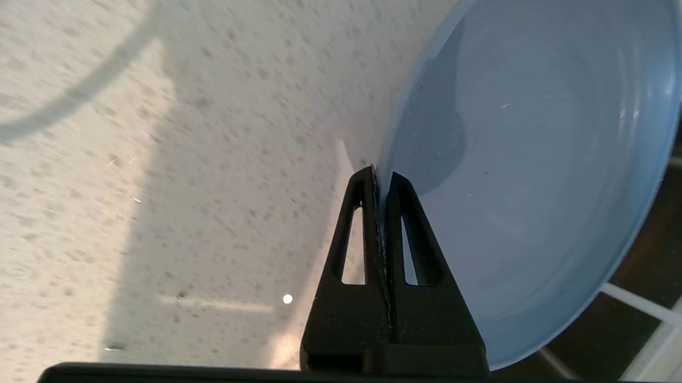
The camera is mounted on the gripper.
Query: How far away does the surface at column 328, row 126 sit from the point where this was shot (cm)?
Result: 16.0 cm
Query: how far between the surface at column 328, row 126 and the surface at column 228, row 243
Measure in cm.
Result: 8.7 cm
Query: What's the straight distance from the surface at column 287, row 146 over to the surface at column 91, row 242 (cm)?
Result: 10.6 cm
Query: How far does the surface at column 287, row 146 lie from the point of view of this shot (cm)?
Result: 16.3 cm
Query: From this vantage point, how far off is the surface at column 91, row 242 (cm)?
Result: 16.4 cm
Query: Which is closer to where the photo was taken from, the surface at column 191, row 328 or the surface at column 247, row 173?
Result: The surface at column 247, row 173
